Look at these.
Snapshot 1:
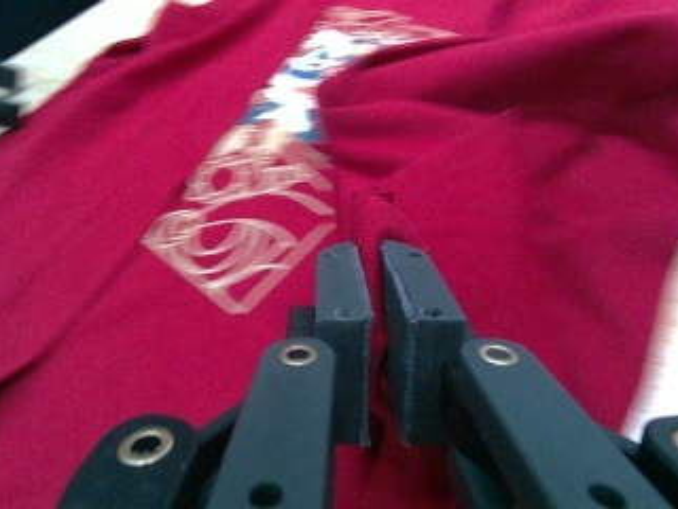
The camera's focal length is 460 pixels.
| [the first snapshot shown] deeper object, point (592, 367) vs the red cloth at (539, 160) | the red cloth at (539, 160) |
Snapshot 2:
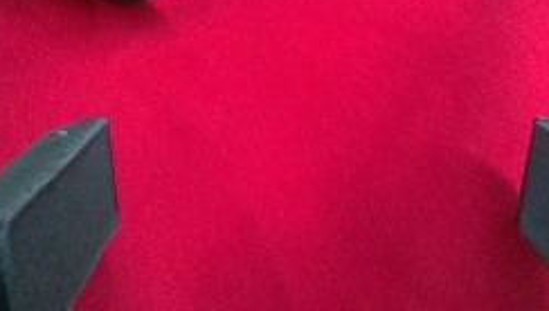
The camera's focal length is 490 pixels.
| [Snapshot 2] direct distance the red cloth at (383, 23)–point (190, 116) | 65mm |
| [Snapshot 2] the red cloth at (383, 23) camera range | 145mm |
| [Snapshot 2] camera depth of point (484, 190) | 110mm |
